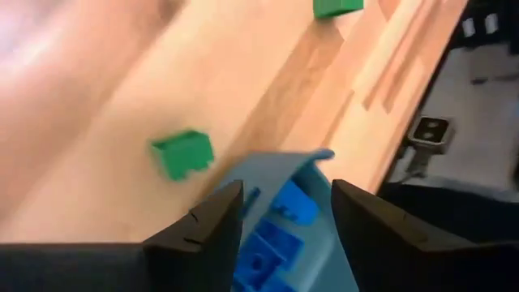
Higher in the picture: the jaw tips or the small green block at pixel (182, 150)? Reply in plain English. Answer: The small green block at pixel (182, 150) is higher in the picture.
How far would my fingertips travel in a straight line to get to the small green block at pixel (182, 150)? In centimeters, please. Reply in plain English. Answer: Distance from the fingertips to the small green block at pixel (182, 150): 7.8 cm.
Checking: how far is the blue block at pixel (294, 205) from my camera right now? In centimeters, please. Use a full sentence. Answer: The blue block at pixel (294, 205) is at a depth of 21.8 cm.
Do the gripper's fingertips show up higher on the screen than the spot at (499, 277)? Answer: Yes.
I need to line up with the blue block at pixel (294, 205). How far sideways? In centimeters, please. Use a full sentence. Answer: Measured sideways from the fingers, the position of the blue block at pixel (294, 205) is 1.7 cm to the right.
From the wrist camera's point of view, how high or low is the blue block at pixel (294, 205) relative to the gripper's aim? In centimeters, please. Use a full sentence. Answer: In the gripper's frame, the blue block at pixel (294, 205) sits relative to its pointing line, up or down, at 6.4 cm down.
